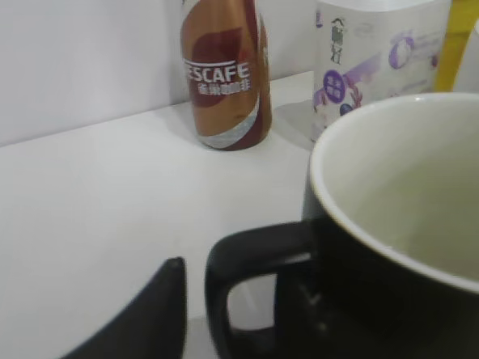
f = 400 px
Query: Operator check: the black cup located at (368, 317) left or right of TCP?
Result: My answer: right.
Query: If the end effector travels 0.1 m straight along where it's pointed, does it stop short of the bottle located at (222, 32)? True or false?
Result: True
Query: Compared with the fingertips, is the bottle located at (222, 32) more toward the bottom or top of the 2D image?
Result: The bottle located at (222, 32) is nearer the top of the 2D image than the fingertips.
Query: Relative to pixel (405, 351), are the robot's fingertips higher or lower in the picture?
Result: The robot's fingertips are higher in the picture.
